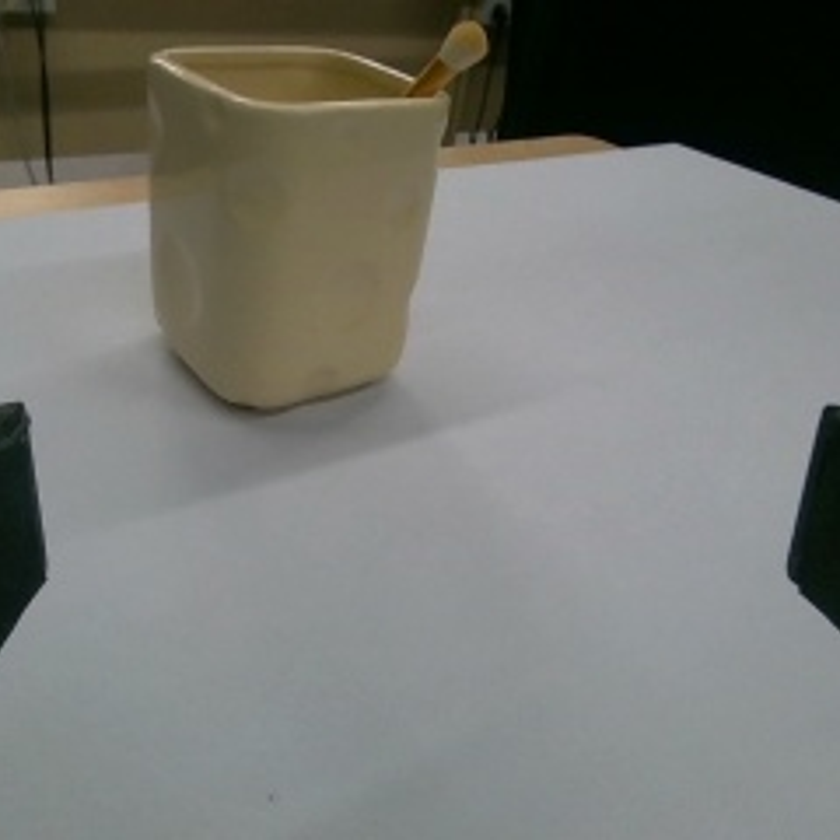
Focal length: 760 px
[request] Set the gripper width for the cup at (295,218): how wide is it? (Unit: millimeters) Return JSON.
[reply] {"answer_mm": 98}
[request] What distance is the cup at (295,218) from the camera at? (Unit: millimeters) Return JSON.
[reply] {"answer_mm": 233}
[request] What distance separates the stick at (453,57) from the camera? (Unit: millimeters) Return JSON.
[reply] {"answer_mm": 243}
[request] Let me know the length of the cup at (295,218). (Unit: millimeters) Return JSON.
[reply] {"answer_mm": 137}
